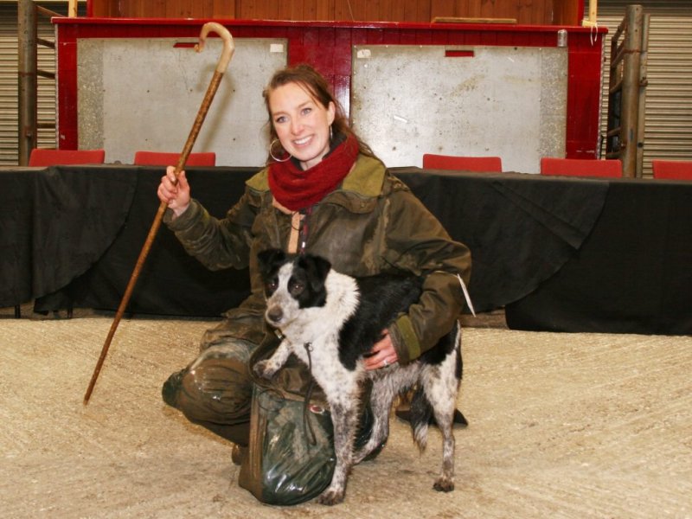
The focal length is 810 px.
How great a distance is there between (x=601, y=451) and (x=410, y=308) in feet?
3.77

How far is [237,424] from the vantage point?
8.92 feet

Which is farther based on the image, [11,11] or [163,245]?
[11,11]

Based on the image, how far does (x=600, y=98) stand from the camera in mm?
8156

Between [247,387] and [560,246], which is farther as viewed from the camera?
[560,246]

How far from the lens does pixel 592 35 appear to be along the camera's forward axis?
800 cm

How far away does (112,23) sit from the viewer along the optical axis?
8188mm

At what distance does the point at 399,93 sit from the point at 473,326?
3510 mm

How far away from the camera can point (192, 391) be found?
2.55 metres

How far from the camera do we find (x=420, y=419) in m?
2.79

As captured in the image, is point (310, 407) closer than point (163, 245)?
Yes

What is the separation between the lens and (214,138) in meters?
8.30

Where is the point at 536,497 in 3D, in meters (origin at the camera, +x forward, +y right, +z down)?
(2.63, 0.62, 0.77)

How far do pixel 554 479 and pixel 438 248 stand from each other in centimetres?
91

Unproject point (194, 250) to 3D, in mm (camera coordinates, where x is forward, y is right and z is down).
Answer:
(2895, -539, -32)

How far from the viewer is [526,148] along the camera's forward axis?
8.25 meters

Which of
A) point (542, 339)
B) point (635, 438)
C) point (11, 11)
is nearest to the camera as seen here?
point (635, 438)

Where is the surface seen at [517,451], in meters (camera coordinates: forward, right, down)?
(3.11, 0.66, 0.73)

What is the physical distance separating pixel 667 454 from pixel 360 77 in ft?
19.0

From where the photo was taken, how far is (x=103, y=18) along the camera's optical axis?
8.20 m

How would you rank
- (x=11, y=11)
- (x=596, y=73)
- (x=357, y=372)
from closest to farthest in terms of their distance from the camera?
(x=357, y=372) → (x=596, y=73) → (x=11, y=11)

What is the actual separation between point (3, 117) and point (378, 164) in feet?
45.8

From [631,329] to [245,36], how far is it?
194 inches
